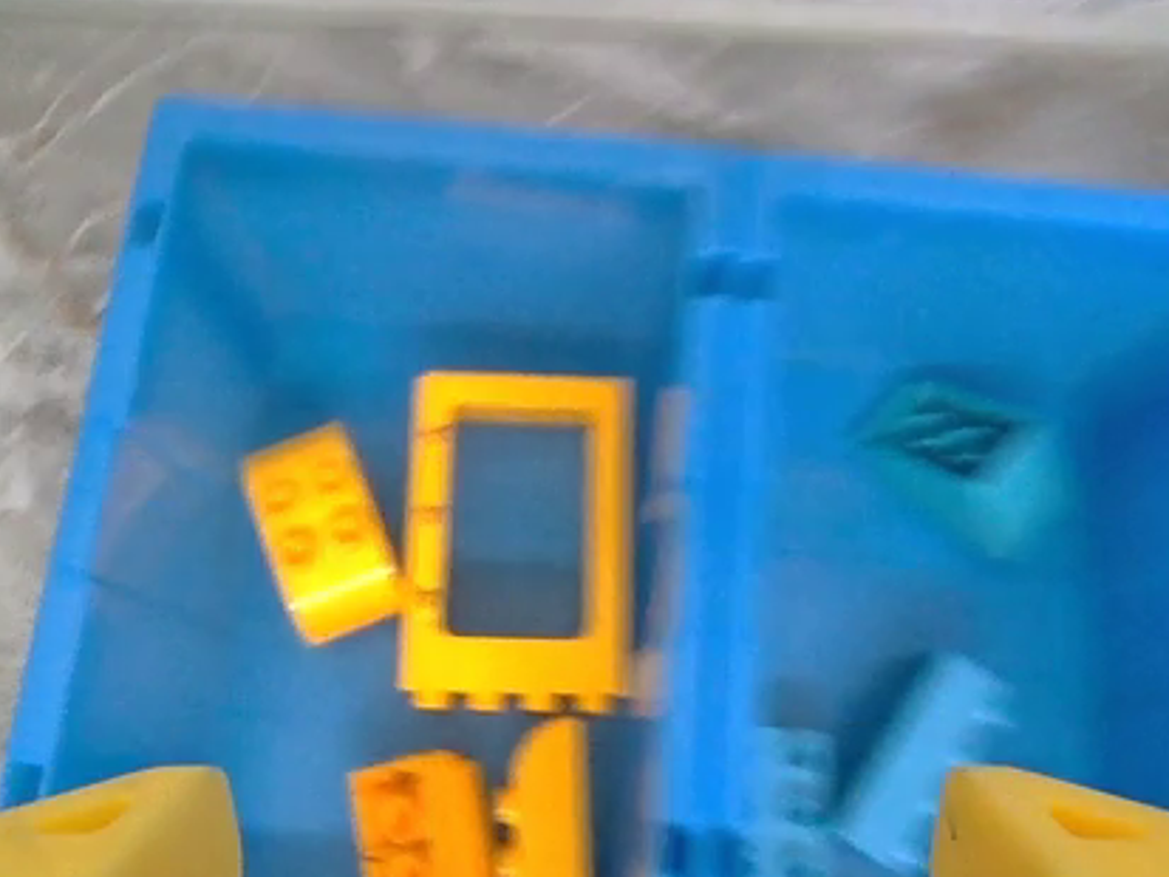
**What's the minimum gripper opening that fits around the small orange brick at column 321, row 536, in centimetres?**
The small orange brick at column 321, row 536: about 3.4 cm.

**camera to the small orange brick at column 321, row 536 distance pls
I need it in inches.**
Depth: 12.8 in.

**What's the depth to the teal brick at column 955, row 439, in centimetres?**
Depth: 35.6 cm.

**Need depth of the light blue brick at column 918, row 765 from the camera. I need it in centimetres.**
Depth: 31.7 cm.

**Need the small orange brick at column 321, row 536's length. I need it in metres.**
0.059 m.

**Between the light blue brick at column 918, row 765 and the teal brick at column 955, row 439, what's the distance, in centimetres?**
Close to 10.3 cm.

